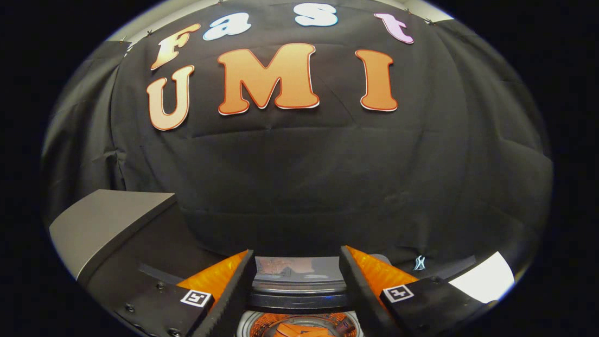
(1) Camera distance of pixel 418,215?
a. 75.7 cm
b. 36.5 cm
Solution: a
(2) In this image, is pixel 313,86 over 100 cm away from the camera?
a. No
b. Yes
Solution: a
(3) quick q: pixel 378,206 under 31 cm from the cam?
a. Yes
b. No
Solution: b
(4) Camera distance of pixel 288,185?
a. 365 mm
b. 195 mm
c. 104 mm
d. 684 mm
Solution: d
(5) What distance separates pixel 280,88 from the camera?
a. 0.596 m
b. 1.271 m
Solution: a
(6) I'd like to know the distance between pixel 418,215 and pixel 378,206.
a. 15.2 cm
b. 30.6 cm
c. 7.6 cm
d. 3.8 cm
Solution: b
